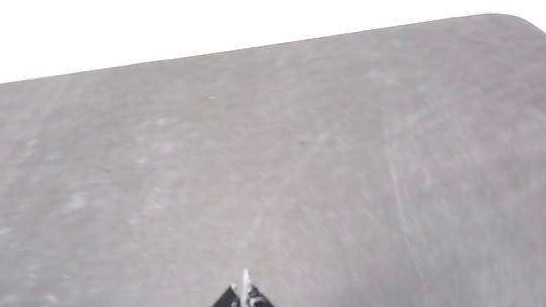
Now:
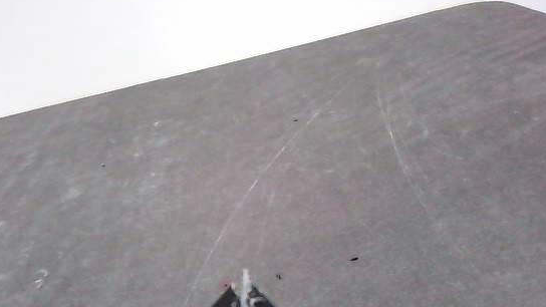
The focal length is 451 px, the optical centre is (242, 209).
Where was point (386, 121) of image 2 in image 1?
[392, 161]
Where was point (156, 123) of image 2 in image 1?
[160, 122]
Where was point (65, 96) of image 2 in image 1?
[63, 68]
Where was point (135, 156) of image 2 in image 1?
[141, 162]
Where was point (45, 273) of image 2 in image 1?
[53, 300]
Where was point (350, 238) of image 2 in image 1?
[349, 301]
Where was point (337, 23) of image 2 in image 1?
[351, 20]
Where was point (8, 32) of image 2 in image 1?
out of view
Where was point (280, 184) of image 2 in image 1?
[284, 224]
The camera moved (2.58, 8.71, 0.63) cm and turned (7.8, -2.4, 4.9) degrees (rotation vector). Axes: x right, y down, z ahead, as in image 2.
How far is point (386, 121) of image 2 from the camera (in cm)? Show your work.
Match in image 1: (392, 161)
Lens distortion: small
Corrected for the turn = (392, 161) rotated by (-7.8, 2.4, -4.9) degrees = (410, 209)
Shift in y = 209 − 121 = 88 px
Pixels from centre = 209 − 209 = 0 px
Depth = (focal length × move down − pixels from centre × move ahead) / shift = (451 × 8.71 − 0 × 0.63) / 88 = (3928.21 − 0) / 88 = 3928.21 / 88 = 44.6 cm
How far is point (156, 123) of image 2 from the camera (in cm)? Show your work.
Match in image 1: (160, 122)
Lens distortion: small
Corrected for the turn = (160, 122) rotated by (-7.8, 2.4, -4.9) degrees = (176, 191)
Shift in y = 191 − 123 = 68 px
Pixels from centre = 191 − 209 = -18 px
Depth = (focal length × move down − pixels from centre × move ahead) / shift = (451 × 8.71 − (-18) × 0.63) / 68 = (3928.21 − (-11.34)) / 68 = 3939.55 / 68 = 57.9 cm
